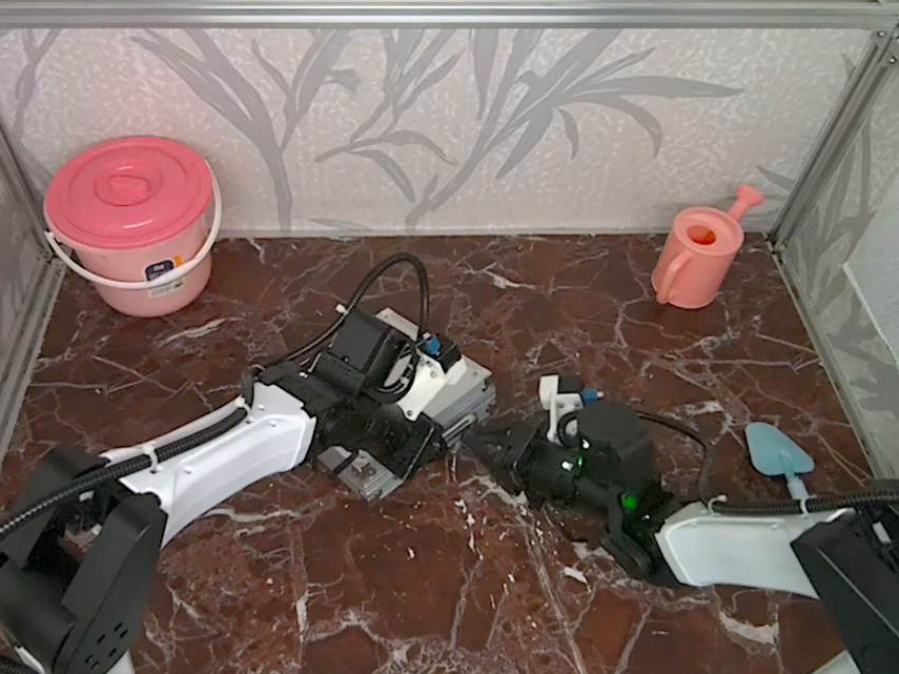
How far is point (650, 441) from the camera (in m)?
0.701
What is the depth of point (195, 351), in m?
1.098
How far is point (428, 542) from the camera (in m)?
0.915
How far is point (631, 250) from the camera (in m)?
1.219
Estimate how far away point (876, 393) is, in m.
1.062
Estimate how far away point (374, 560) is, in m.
0.903
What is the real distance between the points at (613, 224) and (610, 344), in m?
0.258
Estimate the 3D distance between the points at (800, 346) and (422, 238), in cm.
57.4
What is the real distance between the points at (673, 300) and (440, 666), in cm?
61.5
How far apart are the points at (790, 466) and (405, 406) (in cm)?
51.4
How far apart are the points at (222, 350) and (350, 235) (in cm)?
28.6
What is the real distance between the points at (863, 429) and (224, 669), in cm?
89.5
